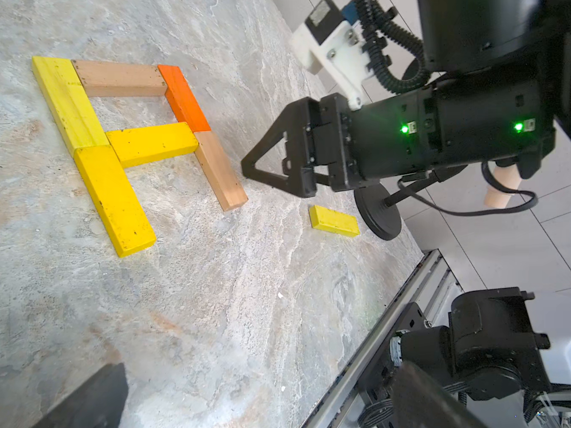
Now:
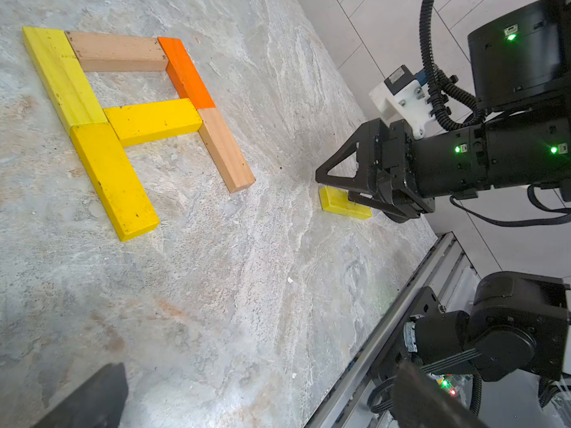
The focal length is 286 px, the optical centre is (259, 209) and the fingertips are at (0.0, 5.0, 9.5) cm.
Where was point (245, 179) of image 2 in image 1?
[238, 198]
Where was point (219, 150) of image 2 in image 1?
[213, 170]
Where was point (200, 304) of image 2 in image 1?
[193, 318]
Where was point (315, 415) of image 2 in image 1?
out of view
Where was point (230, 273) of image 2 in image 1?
[222, 288]
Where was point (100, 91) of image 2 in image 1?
[103, 115]
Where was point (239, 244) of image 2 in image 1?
[231, 260]
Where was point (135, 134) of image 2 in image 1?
[135, 156]
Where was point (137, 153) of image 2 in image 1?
[136, 173]
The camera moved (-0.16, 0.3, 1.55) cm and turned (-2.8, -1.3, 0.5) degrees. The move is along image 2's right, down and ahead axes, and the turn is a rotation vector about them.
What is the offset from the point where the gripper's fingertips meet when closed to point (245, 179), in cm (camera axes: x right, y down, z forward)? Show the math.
In image 1: (238, 198)
Lens distortion: small
With the camera's turn undone = (238, 198) rotated by (2.8, 1.3, -0.5) degrees = (244, 184)
Parallax in y = 184 − 179 = 5 px, too small to triangulate
Depth ≈ 29.6 cm
Right of the camera ≈ -1.4 cm
Down from the camera ≈ -2.9 cm
Offset = (right, down, depth) − fingertips = (-1.4, -2.9, 29.6) − (0.0, 5.0, 9.5) = (-1.4, -7.9, 20.1) cm
If I closed now, would that point be between the fingertips? no
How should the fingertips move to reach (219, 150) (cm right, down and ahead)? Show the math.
In image 1: (213, 170)
Lens distortion: small
With the camera's turn undone = (213, 170) rotated by (2.8, 1.3, -0.5) degrees = (219, 156)
Parallax in y = 156 − 150 = 6 px, too small to triangulate
Depth ≈ 29.3 cm
Right of the camera ≈ -4.1 cm
Down from the camera ≈ -5.7 cm
Offset = (right, down, depth) − fingertips = (-4.1, -5.7, 29.3) − (0.0, 5.0, 9.5) = (-4.1, -10.7, 19.8) cm
If I closed now, would that point be between the fingertips? no
